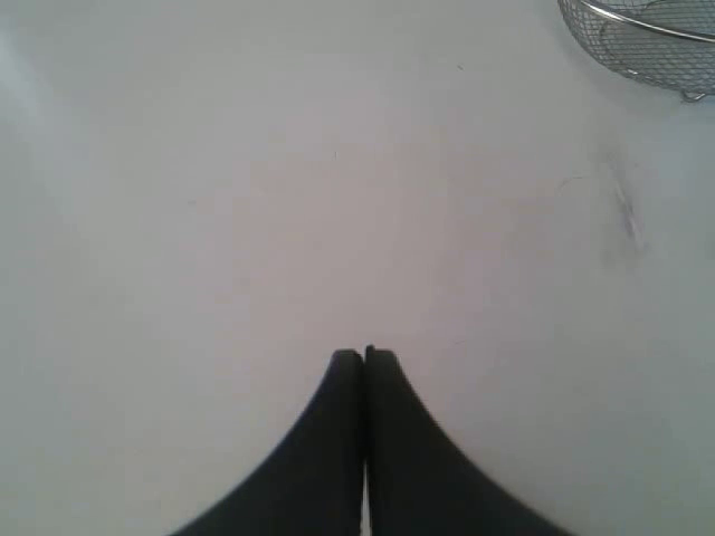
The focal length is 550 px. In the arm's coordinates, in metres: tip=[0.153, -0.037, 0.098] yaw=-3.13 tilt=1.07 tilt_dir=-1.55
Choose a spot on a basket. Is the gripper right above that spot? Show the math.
Basket: at (648, 45)
Going straight down, the gripper lands at: (364, 524)
Gap right in the image: about 0.164 m
Gap up in the image: about 0.236 m
Image right, in the arm's axes = (cos(yaw), sin(yaw)) = (cos(-3.13), sin(-3.13)) = (-1.000, -0.012)
Image up, in the arm's axes = (-sin(yaw), cos(yaw)) = (0.012, -1.000)
Move = gap right * image right + gap up * image up = 0.164 * (-1.000, -0.012) + 0.236 * (0.012, -1.000) = (-0.161, -0.238) m
Goal = tip + move = (0.153, -0.037) + (-0.161, -0.238) = (-0.008, -0.275) m
Length of the move = sqrt((-0.161)^2 + (-0.238)^2) = 0.287 m
Lined up (within 0.02 m)? 0.287 >= 0.02, so no
